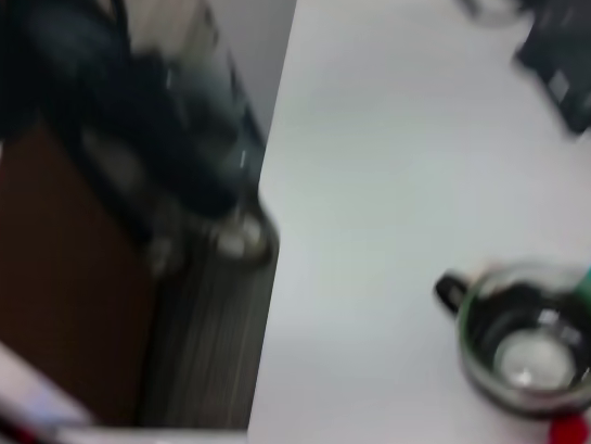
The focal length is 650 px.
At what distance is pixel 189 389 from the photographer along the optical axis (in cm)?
133.9

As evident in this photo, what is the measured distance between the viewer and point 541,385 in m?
0.35

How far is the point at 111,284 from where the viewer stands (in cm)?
126.9

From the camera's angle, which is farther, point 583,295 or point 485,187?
point 485,187

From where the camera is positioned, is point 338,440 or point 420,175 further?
point 420,175

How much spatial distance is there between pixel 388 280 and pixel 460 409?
0.10 metres

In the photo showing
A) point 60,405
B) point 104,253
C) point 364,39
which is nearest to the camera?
point 364,39

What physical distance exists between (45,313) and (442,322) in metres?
0.81

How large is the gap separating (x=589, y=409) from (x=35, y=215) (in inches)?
36.24

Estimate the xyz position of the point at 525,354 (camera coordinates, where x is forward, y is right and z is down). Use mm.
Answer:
(360, 127, 73)

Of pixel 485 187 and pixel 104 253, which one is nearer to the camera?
pixel 485 187

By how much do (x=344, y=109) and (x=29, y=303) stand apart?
67.9cm

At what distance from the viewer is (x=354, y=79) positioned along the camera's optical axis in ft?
1.81

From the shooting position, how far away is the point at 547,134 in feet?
1.51

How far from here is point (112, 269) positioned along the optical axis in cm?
128.5

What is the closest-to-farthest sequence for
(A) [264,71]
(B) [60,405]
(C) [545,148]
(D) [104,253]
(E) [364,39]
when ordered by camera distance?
(C) [545,148] < (E) [364,39] < (A) [264,71] < (B) [60,405] < (D) [104,253]

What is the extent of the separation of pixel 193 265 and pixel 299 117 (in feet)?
3.43

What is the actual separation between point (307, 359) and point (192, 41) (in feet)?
6.37

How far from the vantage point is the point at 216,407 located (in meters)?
1.30

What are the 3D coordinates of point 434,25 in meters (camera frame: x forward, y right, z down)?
(0.573, 0.120, -0.170)

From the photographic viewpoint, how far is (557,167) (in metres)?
0.44

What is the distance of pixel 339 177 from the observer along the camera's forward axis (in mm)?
483

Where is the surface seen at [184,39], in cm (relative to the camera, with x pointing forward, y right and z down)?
(220.4, -36.2, -59.9)
